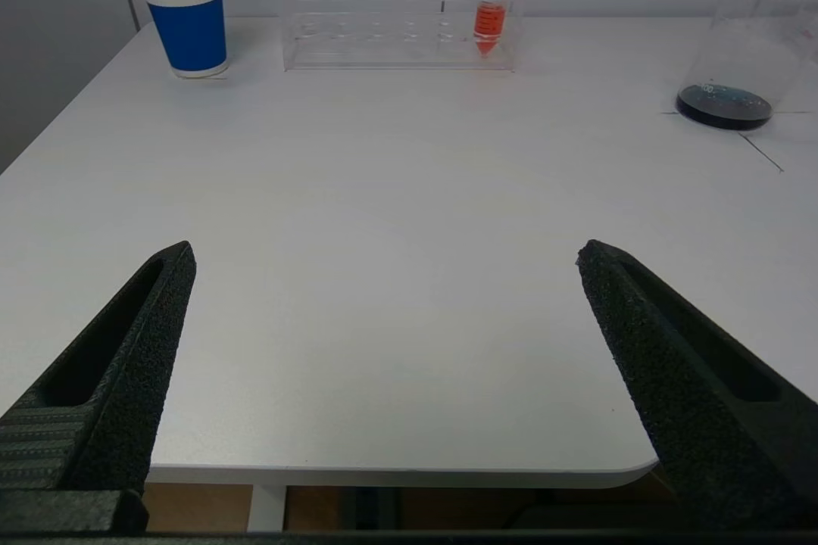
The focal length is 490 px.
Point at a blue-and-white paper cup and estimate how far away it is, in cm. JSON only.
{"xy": [199, 42], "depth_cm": 48.3}
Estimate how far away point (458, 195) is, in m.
0.35
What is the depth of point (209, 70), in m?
0.51
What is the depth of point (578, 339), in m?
0.26
